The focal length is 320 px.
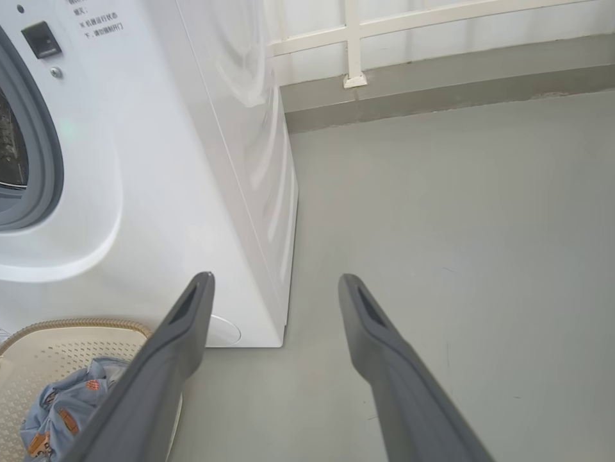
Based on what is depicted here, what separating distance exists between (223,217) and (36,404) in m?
0.369

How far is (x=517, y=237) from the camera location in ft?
1.946

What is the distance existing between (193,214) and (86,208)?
0.131 m

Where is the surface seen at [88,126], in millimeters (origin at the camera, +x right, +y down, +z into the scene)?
(-184, -88, 246)

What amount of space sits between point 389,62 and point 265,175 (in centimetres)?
92.1

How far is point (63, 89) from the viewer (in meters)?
0.225

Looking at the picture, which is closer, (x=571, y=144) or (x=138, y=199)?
(x=138, y=199)

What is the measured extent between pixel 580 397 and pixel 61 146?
62.7 cm

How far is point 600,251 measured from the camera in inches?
21.45

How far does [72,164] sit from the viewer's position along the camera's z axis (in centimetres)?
27.5

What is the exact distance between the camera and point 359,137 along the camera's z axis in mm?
940

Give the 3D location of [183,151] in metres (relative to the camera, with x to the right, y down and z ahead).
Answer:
(-0.099, -0.064, 0.245)

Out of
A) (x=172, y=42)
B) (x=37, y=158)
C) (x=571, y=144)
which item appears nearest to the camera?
(x=172, y=42)

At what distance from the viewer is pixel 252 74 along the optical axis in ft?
1.336

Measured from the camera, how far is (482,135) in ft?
2.767

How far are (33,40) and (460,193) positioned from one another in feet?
2.351

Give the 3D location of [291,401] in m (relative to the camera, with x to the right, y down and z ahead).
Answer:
(-0.022, 0.235, 0.438)

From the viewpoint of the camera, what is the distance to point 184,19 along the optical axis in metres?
0.226

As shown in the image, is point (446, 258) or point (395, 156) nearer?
point (446, 258)

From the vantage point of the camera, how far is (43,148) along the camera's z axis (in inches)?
10.20

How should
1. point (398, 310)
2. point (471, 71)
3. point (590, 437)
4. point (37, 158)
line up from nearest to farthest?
point (37, 158)
point (590, 437)
point (398, 310)
point (471, 71)

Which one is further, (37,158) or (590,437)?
(590,437)

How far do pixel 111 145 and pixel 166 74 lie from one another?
8.8 centimetres
